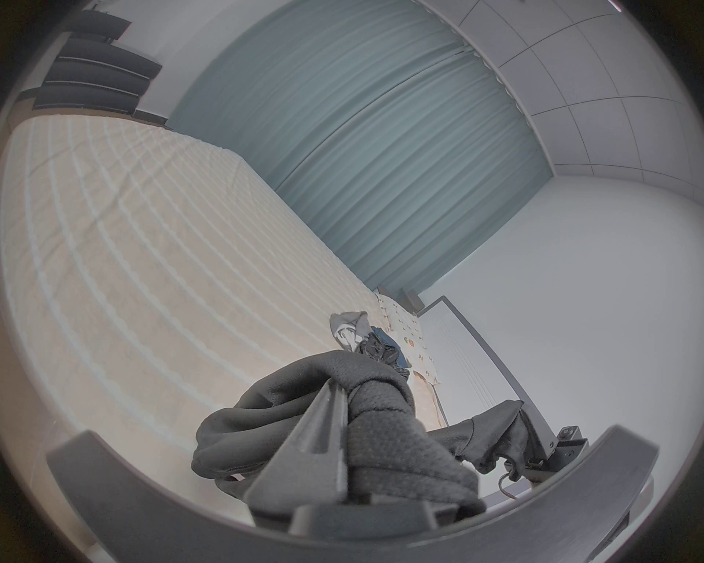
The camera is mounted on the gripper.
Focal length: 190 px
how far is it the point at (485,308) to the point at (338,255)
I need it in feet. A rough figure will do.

It's about 4 ft.

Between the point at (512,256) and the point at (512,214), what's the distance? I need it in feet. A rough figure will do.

Looks like 2 ft.

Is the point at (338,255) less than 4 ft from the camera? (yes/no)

no

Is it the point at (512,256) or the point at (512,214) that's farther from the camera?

It's the point at (512,214).

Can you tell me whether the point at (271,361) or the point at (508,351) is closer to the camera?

It looks like the point at (271,361) is nearer.

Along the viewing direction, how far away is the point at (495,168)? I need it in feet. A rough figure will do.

I'd estimate 5 ft.

